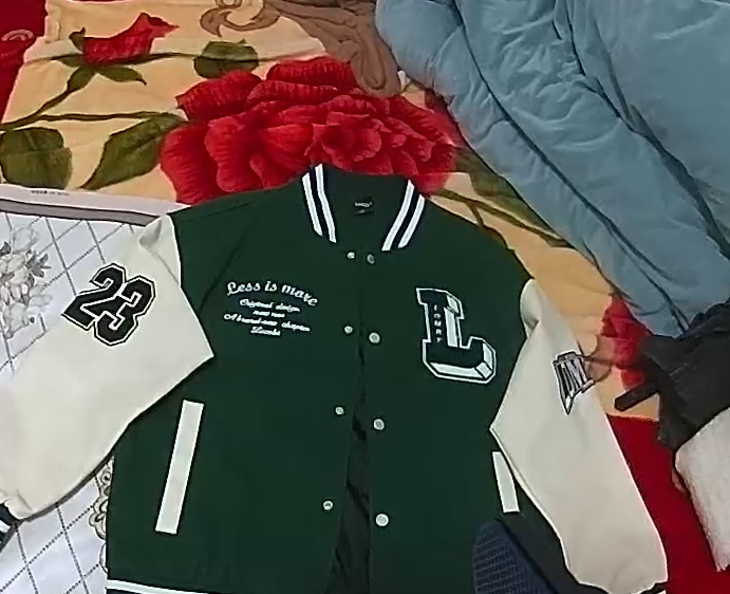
[INFO] the surface at <637, 573> distance from lens: 74.8 cm
[INFO] viewer distance to the surface at <141, 38>: 113.5 cm
[INFO] the surface at <594, 506>–the surface at <432, 207> distance: 50.1 cm
[INFO] the surface at <432, 207> depth from viewpoint: 100.3 cm
[INFO] camera-to-surface at <369, 15> distance: 122.2 cm
